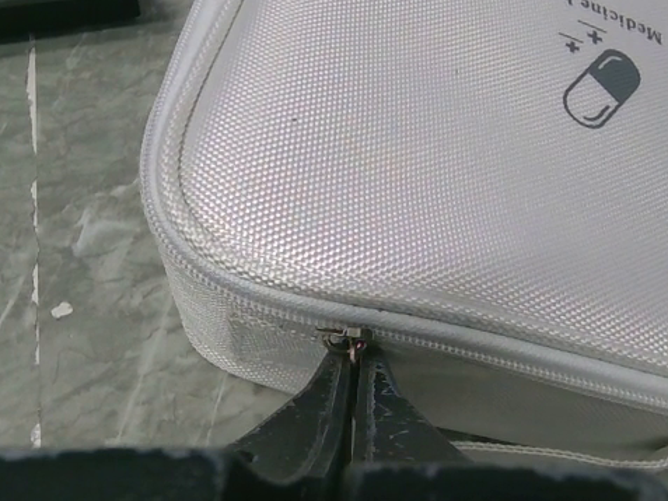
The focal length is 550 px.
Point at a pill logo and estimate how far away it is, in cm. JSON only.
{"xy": [608, 81], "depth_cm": 17.7}
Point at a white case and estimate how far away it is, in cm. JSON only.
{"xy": [546, 171], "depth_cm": 15.1}
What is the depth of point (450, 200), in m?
0.135
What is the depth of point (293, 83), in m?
0.137
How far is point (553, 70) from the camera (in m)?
0.170
